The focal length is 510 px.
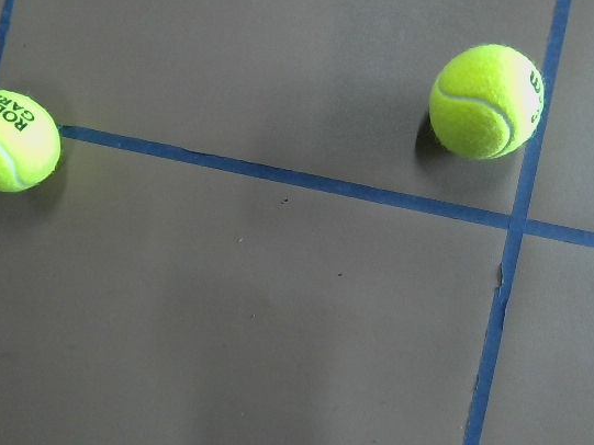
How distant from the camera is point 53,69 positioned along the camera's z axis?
0.385 metres

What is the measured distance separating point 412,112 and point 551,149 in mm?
97

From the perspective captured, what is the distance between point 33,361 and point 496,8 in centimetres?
41.7

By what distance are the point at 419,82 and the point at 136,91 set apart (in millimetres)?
206

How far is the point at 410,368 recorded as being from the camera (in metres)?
0.344

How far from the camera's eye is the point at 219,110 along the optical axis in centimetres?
37.1

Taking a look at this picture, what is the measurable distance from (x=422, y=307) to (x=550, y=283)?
86mm

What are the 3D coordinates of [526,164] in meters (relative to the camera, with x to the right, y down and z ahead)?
(0.156, -0.039, 0.348)

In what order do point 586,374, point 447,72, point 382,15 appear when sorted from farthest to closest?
point 382,15 > point 586,374 > point 447,72

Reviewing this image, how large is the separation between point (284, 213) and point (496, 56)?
166 mm

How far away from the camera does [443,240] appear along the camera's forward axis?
0.349 m

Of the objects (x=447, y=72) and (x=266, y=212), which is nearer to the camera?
(x=447, y=72)

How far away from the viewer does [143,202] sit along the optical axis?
370 millimetres

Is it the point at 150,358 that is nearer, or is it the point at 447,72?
the point at 447,72

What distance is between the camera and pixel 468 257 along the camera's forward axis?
0.346 metres

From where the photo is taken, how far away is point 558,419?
0.333 m

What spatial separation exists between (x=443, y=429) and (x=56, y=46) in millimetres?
394

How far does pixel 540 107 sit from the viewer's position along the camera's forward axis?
12.01 inches

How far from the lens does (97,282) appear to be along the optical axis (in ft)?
1.207

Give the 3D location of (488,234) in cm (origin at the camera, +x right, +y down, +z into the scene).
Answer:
(13.0, 0.8, 34.6)

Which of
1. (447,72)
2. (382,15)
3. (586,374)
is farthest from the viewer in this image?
(382,15)

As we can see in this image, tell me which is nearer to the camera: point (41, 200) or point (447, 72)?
point (447, 72)

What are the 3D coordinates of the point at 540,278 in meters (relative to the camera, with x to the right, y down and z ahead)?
(0.164, 0.038, 0.341)
